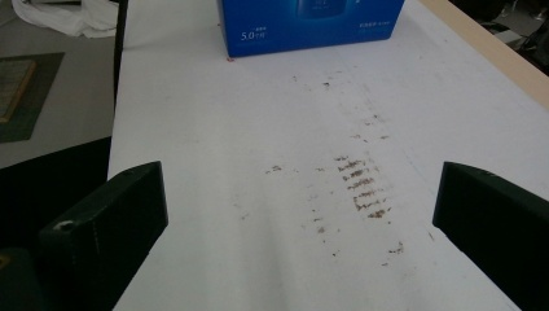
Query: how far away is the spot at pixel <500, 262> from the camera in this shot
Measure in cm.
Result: 7.3 centimeters, roughly.
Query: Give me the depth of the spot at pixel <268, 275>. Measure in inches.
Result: About 8.7 inches.
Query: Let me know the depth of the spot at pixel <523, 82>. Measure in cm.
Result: The depth is 37.0 centimeters.
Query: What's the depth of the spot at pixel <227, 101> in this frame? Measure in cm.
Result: Roughly 33.8 centimeters.
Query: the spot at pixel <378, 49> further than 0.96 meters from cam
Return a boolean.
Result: False
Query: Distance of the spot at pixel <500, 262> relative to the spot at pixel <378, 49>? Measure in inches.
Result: Looks like 15.4 inches.
